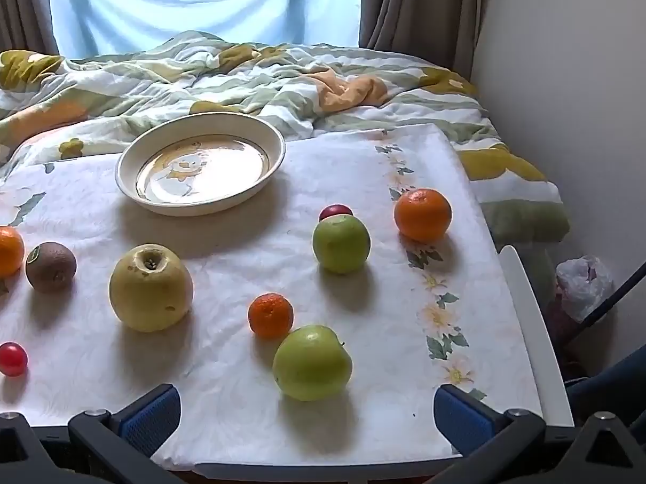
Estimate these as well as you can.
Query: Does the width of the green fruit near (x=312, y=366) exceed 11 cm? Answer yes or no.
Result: no
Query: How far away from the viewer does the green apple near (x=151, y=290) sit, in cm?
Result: 28.1 cm
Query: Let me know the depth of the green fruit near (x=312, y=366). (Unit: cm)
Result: 25.7 cm
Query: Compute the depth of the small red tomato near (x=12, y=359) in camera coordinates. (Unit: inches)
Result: 10.6 in
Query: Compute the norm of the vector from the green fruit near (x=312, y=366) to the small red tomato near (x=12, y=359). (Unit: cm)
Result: 25.4 cm
